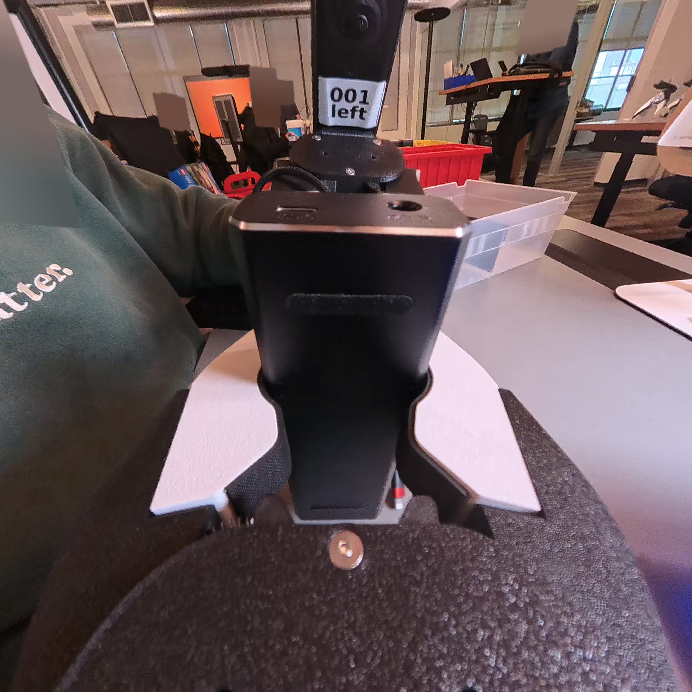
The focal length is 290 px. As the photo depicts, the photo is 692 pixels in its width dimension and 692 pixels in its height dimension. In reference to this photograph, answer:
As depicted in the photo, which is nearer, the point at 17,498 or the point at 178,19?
the point at 17,498

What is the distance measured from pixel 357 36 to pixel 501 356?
28.5 centimetres

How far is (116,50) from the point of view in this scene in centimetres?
481.4

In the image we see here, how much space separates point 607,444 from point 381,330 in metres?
0.255

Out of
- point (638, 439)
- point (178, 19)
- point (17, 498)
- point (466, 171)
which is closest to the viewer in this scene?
point (17, 498)

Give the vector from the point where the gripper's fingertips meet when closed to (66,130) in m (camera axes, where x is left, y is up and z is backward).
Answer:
(0.266, 0.197, -0.133)

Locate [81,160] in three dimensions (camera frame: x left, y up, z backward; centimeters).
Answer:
(26.0, 18.3, -28.6)

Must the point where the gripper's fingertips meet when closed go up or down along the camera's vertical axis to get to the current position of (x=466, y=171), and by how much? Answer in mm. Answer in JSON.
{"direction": "up", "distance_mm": 510}

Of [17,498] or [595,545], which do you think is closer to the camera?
[595,545]

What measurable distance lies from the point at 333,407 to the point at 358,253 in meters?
0.052

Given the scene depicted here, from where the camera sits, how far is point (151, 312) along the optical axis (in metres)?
0.289

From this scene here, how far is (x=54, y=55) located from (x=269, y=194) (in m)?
0.820

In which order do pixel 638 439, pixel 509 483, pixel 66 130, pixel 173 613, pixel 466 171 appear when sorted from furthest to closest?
pixel 466 171 → pixel 66 130 → pixel 638 439 → pixel 509 483 → pixel 173 613

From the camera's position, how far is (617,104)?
14.886 ft

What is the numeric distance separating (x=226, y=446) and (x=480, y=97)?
12.736 ft

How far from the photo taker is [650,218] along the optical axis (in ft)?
9.573

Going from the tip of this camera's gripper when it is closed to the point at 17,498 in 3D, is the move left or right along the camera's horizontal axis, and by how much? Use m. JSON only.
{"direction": "left", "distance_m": 0.172}

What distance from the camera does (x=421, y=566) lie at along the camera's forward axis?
0.156 ft

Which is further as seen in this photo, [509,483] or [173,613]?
[509,483]

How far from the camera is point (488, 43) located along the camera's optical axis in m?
4.955

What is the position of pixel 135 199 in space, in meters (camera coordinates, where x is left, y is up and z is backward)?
(0.239, 0.167, -0.330)

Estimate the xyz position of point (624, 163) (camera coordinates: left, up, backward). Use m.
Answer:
(-1.782, 1.165, -1.856)

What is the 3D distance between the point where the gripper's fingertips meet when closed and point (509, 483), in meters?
0.096

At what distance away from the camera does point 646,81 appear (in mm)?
3405

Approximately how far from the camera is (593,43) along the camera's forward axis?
3955mm

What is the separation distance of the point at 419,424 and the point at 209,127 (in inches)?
243.02

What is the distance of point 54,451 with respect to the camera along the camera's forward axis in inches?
6.88
